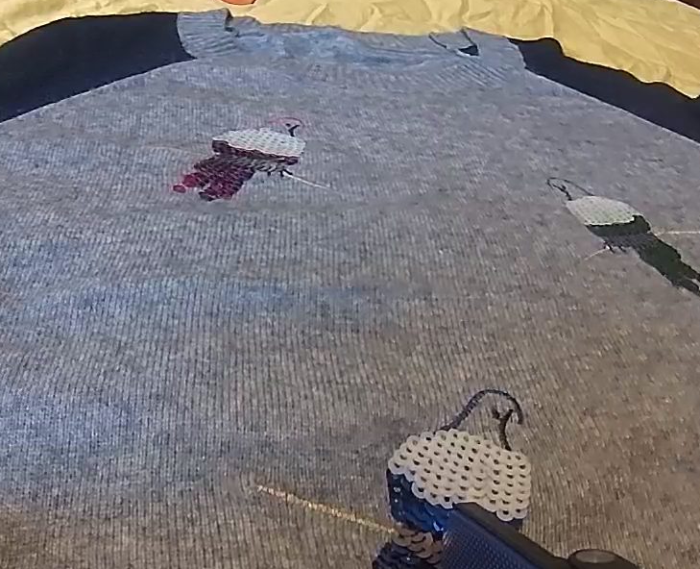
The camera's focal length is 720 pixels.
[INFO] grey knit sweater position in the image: <185, 300>
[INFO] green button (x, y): not in view
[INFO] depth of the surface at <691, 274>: 249 mm
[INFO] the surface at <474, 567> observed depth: 124 mm
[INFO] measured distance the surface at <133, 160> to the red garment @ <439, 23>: no red garment in this image
